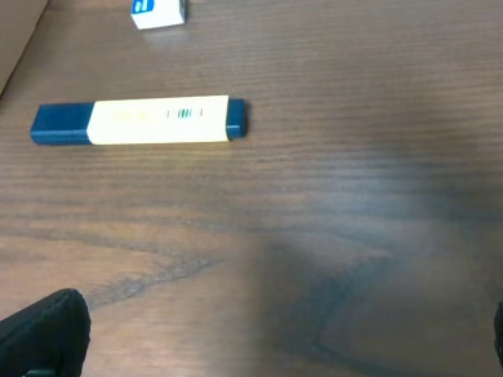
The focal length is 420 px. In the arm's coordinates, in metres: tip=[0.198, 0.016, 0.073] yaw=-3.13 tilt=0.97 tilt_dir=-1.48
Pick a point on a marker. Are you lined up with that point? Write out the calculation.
Marker: at (196, 119)
Where the gripper would land if lowered straight down: (313, 364)
Error right in the image: about -0.057 m
Error up in the image: about 0.115 m
Image right, in the arm's axes = (cos(yaw), sin(yaw)) = (cos(-3.13), sin(-3.13)) = (-1.000, -0.012)
Image up, in the arm's axes = (-sin(yaw), cos(yaw)) = (0.012, -1.000)
Move = error right * image right + error up * image up = -0.057 * (-1.000, -0.012) + 0.115 * (0.012, -1.000) = (0.058, -0.114) m
Goal = tip + move = (0.198, 0.016) + (0.058, -0.114) = (0.256, -0.098) m
Length of the move = sqrt(0.058^2 + (-0.114)^2) = 0.128 m
Lined up (within 0.02 m)? 0.128 >= 0.02, so no
